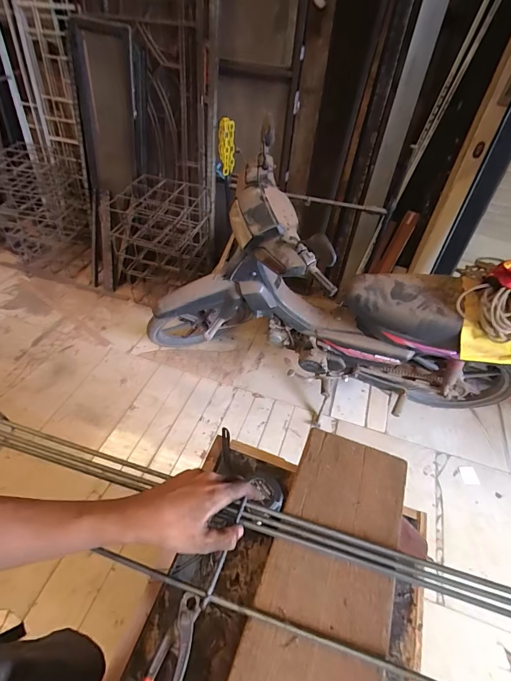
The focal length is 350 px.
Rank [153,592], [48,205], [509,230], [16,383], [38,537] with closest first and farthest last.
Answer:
[38,537] → [153,592] → [509,230] → [16,383] → [48,205]

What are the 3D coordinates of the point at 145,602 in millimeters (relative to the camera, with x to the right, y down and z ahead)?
(-151, 359, 482)

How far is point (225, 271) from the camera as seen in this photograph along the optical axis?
1.456 meters

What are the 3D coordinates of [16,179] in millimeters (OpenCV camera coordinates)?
(-1517, -1027, 2240)

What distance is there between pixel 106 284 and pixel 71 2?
61.87 inches

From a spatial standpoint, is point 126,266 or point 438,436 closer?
point 438,436

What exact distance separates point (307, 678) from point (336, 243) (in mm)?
2104

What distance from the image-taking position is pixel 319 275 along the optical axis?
3.672 feet

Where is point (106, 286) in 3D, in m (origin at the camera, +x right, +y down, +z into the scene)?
(-1.048, -0.377, 2.476)

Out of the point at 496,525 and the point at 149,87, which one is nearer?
the point at 496,525

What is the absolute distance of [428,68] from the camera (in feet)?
5.608

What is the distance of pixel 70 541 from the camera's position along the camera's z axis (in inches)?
13.44

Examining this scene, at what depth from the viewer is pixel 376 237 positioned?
2.068 metres

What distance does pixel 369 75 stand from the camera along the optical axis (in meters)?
1.773

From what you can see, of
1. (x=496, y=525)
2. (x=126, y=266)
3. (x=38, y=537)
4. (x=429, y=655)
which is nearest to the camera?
(x=38, y=537)

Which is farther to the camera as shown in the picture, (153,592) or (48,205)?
(48,205)

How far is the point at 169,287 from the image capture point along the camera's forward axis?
6.844 ft

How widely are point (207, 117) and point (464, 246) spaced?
1587 mm

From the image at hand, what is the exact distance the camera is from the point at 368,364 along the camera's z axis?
1.589m

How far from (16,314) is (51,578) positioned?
1.593m

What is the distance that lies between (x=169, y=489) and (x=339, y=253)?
2.018 meters

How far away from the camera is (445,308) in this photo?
1247 millimetres

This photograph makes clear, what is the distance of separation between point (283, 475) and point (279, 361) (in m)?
1.470
